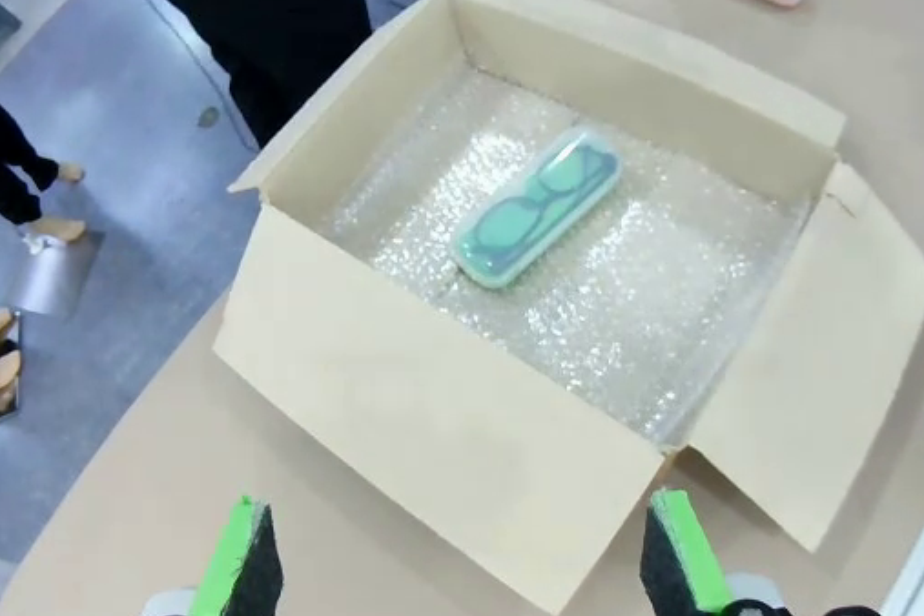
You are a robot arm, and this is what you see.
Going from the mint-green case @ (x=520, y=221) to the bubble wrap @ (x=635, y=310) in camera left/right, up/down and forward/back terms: 8.5 cm to the right, 7.2 cm down and 2.9 cm back.
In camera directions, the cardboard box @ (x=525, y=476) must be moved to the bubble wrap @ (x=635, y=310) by 9.8 cm to the right, 10.4 cm up and 9.5 cm forward.
